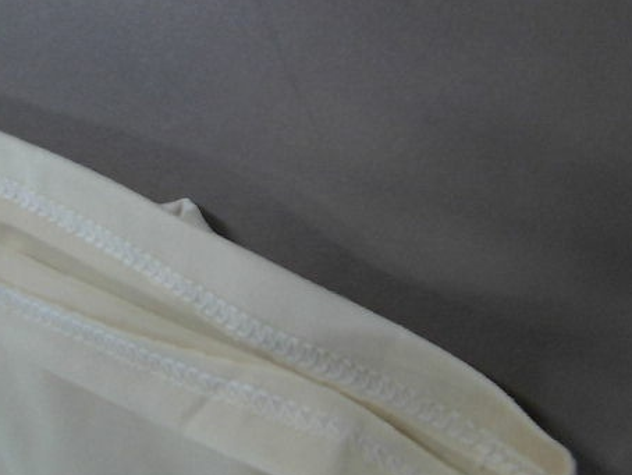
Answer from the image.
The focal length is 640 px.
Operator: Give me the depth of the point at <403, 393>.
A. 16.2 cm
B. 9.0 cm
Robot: A. 16.2 cm
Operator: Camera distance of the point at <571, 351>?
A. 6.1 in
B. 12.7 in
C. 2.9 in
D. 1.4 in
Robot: A. 6.1 in
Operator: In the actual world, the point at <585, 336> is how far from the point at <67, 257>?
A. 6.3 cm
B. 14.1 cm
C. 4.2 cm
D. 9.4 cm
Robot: B. 14.1 cm
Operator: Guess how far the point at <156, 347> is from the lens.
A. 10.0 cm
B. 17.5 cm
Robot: B. 17.5 cm
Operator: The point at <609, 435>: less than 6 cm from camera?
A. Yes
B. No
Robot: B. No
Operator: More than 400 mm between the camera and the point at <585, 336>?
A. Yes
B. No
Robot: B. No
